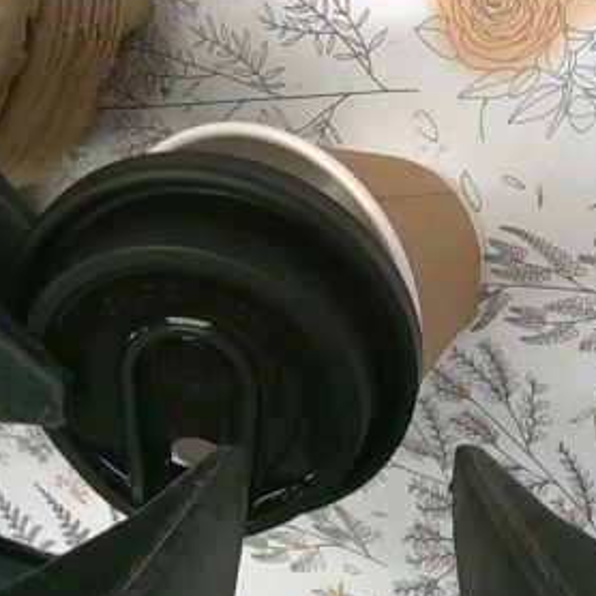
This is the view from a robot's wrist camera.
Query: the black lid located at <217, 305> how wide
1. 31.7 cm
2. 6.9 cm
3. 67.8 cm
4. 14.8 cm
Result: 2. 6.9 cm
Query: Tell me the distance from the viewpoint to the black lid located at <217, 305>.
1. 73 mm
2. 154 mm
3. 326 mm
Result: 2. 154 mm
